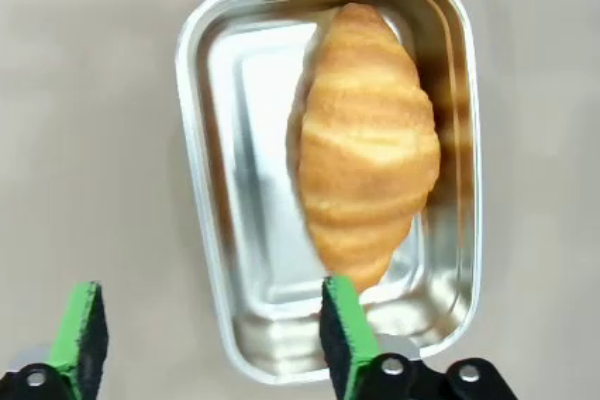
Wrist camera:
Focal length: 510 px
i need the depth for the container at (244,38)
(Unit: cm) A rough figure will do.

25 cm.

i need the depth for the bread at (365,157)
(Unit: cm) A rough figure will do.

22 cm.

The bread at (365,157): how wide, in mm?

70 mm.

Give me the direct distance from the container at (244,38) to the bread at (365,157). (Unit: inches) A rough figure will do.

3 in.

